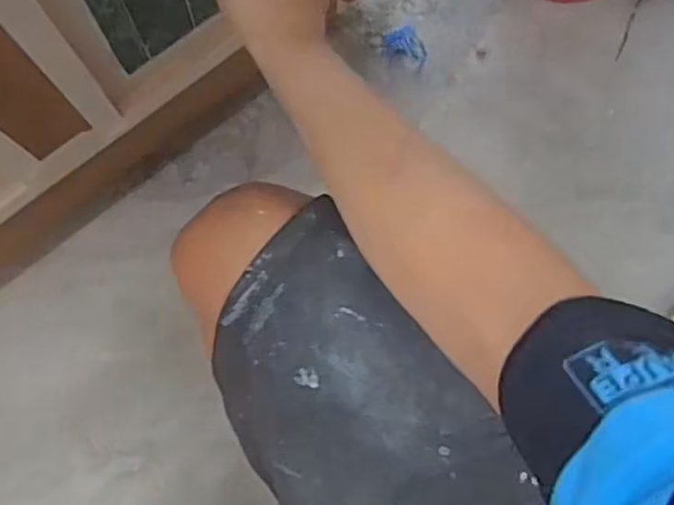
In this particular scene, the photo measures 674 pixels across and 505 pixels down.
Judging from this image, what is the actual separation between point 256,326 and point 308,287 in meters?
0.04

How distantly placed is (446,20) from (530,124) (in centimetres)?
15.5

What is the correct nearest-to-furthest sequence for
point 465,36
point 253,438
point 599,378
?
point 599,378 → point 253,438 → point 465,36

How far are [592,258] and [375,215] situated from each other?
44.2 cm

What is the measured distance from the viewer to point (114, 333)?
0.70 m

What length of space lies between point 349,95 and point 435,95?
1.350ft

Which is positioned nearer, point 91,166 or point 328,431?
point 328,431

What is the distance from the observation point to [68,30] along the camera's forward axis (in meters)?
0.44

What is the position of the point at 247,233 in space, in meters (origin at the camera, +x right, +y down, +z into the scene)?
(-0.057, -0.012, 0.408)

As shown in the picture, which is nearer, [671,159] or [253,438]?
[253,438]

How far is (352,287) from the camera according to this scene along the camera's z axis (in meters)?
0.40

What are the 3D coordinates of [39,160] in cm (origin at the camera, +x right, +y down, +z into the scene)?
(-24.8, -7.7, 53.1)

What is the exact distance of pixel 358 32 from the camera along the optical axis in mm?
766

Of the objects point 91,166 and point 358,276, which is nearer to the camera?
point 358,276

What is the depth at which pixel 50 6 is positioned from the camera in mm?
402

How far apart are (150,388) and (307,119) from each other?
0.42 meters

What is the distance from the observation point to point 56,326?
2.286 ft

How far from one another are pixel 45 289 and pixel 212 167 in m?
0.23

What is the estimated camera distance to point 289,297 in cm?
38.9

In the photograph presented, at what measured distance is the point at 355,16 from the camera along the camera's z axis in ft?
2.54

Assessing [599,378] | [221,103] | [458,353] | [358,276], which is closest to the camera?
[599,378]

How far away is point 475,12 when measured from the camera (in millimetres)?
772

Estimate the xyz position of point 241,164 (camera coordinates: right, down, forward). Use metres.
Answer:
(-0.108, -0.099, 0.727)
